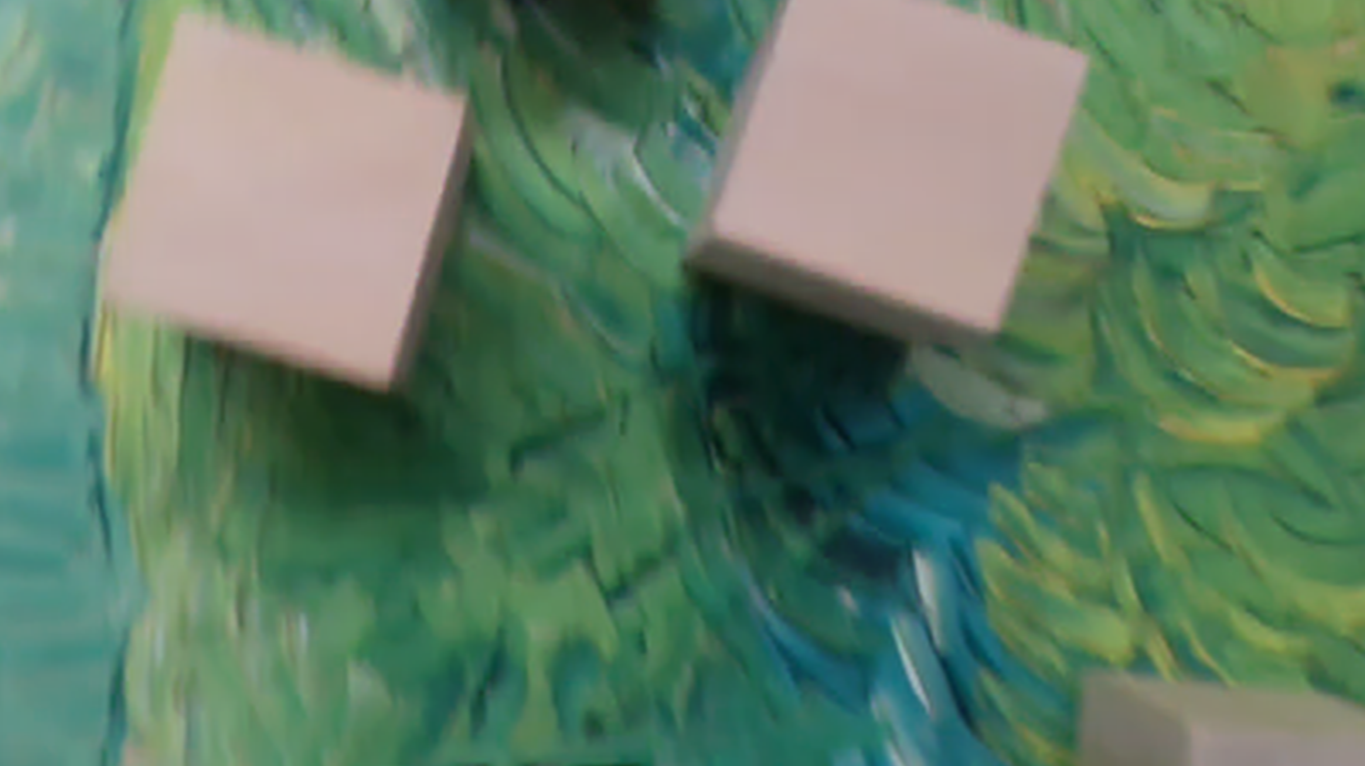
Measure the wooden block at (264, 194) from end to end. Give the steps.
Real span ≈ 6.2 cm
Opposite edges: (140, 157), (443, 249)
Apparent span = √((443 − 140)² + (249 − 157)²) = 317 px
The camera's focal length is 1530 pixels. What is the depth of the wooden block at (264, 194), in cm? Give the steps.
Distance from the camera = focal length × real span / apparent span = 1530 × 6.2 / 317 = 29.9 cm
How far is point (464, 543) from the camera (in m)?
0.362
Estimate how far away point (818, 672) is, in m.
0.362
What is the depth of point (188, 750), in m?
0.359
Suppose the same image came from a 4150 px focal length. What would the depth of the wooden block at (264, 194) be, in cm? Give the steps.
Distance from the camera = focal length × real span / apparent span = 4150 × 6.2 / 317 = 81.2 cm
